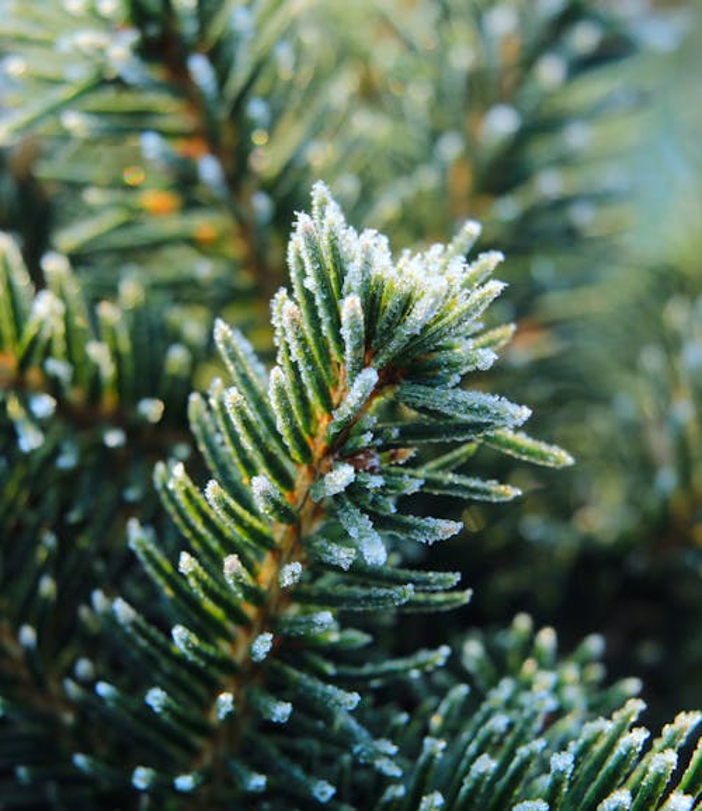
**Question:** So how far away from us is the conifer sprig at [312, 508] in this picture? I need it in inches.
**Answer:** around 7 inches

